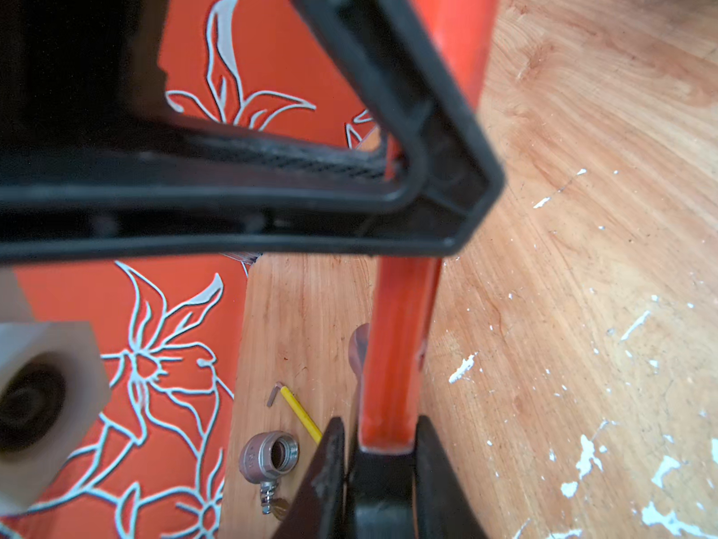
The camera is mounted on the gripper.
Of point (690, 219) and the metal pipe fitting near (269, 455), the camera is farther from the metal pipe fitting near (269, 455).
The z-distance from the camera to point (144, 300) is 527 millimeters.
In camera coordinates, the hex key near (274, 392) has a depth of 434 millimeters.
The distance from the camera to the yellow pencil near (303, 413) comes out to 368 millimeters.
